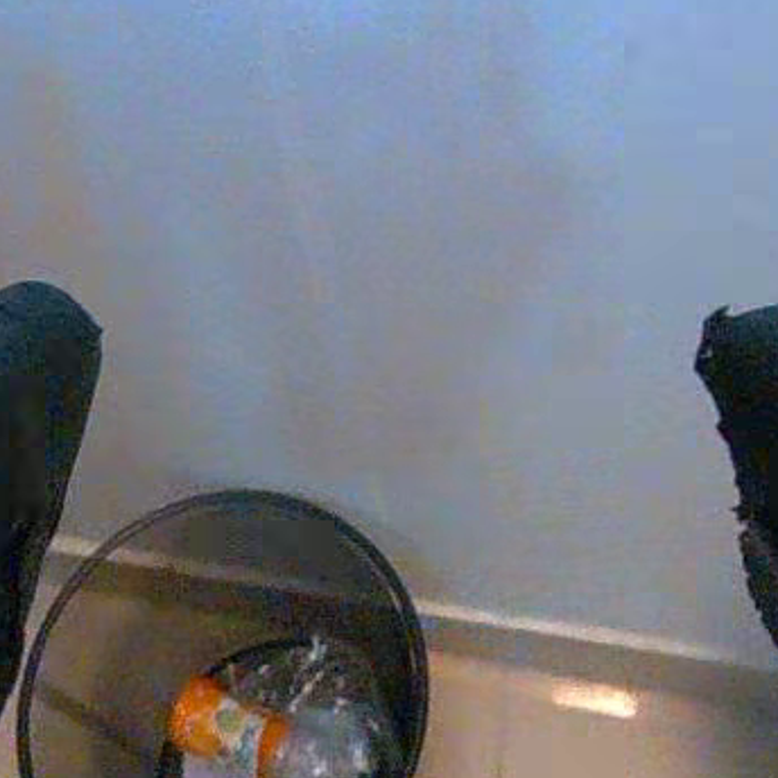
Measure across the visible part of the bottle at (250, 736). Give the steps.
Real size ≈ 16.9 cm
Edges: (170, 717), (374, 767)
Size in the image = √((374 − 170)² + (767 − 717)²) = 210 px
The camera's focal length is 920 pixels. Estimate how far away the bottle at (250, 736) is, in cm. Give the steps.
Distance = focal length × real size / size in the image = 920 × 16.9 / 210 = 74.0 cm
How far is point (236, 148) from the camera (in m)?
0.398
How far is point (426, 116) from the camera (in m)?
0.363
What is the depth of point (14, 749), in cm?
74.3
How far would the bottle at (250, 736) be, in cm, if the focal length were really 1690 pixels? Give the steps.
Distance = focal length × real size / size in the image = 1690 × 16.9 / 210 = 136.0 cm
